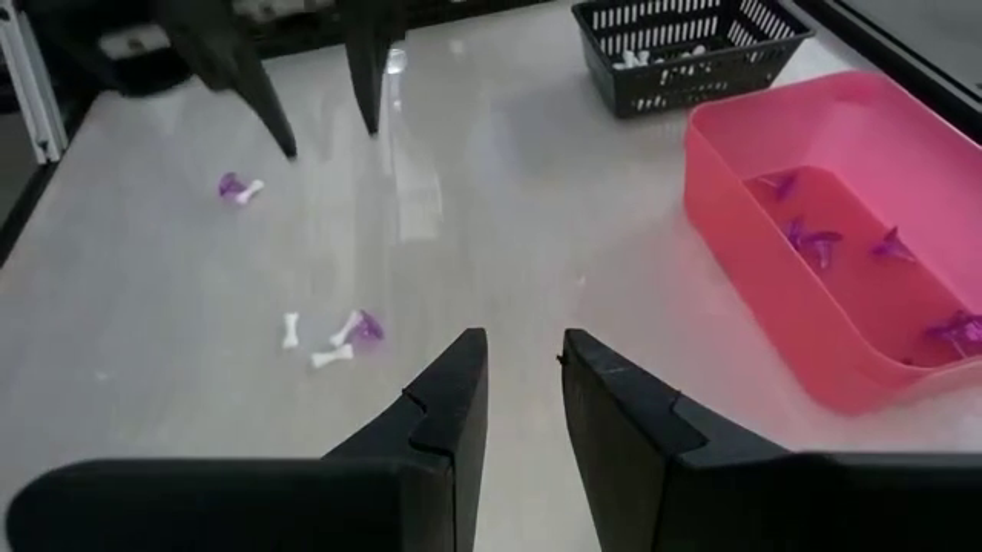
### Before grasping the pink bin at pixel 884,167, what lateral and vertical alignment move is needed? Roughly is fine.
I'd say 232 millimeters to the right and 9 millimeters up.

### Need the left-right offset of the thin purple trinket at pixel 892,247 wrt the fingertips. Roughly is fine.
230 millimeters to the right, roughly.

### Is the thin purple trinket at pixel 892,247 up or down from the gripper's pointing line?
To aim directly at the thin purple trinket at pixel 892,247, the end effector must shift, in its own frame, down.

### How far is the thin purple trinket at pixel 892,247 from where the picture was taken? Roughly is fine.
That's 294 millimeters.

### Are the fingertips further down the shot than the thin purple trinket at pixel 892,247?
Yes.

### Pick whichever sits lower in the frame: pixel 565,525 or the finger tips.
Pixel 565,525 is lower in the frame.

